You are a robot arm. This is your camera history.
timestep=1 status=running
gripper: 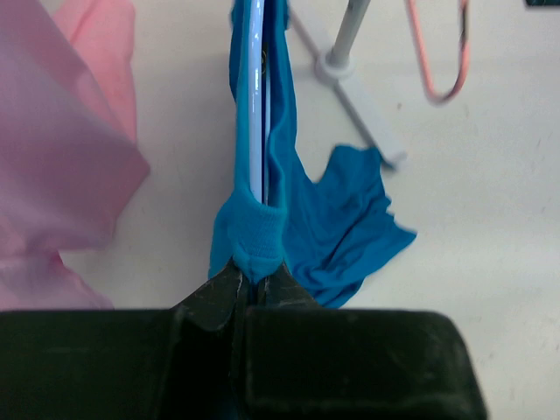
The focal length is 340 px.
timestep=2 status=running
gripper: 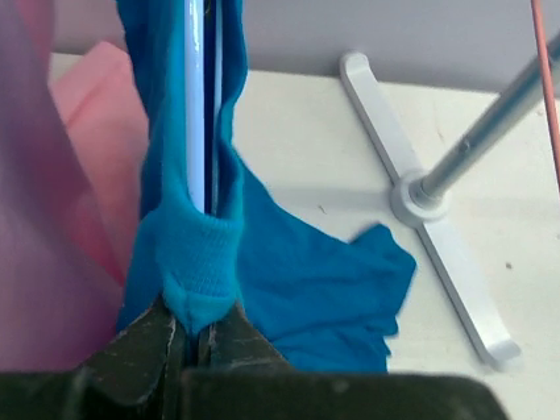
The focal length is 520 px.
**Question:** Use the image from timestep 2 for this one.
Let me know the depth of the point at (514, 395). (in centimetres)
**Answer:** 51.9 centimeters.

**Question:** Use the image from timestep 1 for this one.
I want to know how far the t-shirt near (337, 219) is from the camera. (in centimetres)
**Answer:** 45.9 centimeters.

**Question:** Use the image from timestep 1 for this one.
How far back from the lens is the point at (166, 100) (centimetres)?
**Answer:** 49.2 centimeters.

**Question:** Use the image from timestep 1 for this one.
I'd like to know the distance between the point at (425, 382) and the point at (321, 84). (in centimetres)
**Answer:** 53.9 centimeters.

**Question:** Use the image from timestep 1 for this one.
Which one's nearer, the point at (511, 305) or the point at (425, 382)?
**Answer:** The point at (425, 382).

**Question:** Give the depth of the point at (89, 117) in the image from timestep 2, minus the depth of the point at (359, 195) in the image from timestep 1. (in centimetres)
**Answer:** 7.7 centimeters.

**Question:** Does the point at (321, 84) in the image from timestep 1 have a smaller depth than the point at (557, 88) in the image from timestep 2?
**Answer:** Yes.

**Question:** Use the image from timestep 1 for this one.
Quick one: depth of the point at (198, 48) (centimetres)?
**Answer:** 51.5 centimeters.

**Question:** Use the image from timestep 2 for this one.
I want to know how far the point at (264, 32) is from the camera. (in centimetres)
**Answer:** 58.0 centimeters.

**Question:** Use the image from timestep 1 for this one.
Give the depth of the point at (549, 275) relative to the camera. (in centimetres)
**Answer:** 49.1 centimeters.

